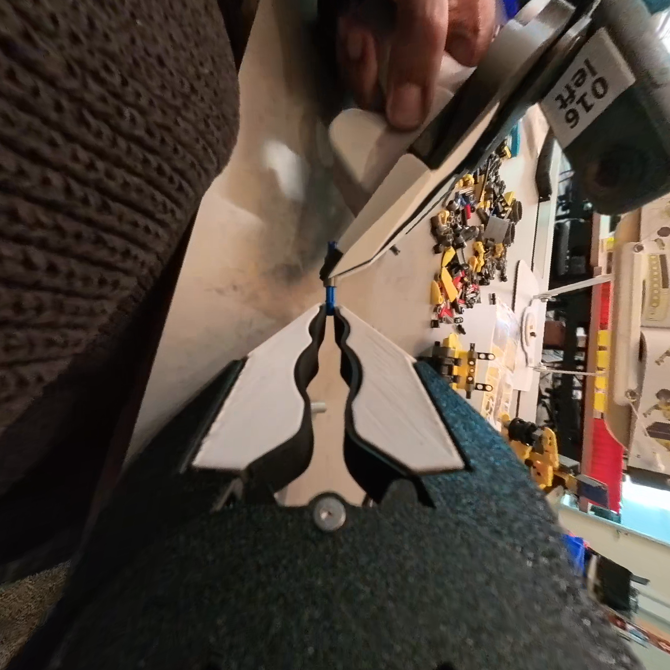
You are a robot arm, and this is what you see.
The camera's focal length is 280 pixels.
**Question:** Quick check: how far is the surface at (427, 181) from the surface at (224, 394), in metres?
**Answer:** 0.117 m

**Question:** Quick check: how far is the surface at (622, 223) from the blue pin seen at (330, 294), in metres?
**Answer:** 0.489 m

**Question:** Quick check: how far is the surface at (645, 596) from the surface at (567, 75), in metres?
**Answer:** 7.190 m

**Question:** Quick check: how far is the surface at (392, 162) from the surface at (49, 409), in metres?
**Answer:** 0.167 m

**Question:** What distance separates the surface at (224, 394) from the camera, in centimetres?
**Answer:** 8.2 cm

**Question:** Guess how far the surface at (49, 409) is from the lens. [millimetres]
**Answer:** 95 mm

